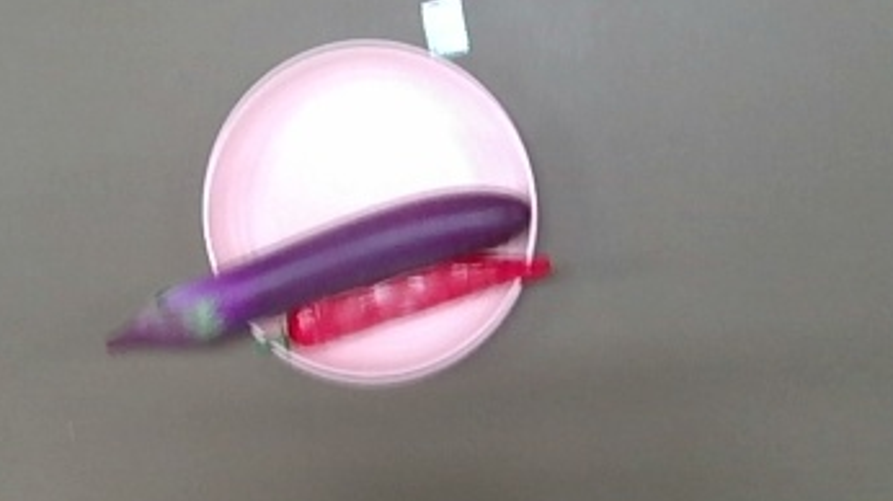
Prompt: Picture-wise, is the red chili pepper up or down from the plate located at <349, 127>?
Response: down

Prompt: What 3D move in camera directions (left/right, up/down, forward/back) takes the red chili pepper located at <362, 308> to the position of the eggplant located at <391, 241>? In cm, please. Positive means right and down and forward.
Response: (1.6, -4.1, -2.3)

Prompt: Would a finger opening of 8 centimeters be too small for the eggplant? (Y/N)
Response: N.

